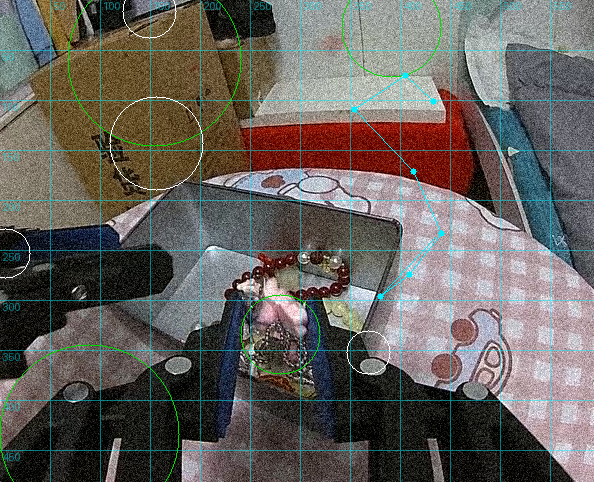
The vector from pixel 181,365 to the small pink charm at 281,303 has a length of 6 centimetres.
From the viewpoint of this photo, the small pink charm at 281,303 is 13 centimetres away.
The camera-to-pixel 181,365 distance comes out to 8 centimetres.
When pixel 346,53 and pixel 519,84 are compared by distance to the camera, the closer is pixel 519,84.
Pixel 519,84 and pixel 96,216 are 140 centimetres apart.
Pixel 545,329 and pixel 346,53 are 123 centimetres apart.
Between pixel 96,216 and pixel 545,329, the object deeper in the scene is pixel 96,216.
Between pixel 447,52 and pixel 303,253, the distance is 122 centimetres.
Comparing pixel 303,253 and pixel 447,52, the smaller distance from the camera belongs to pixel 303,253.
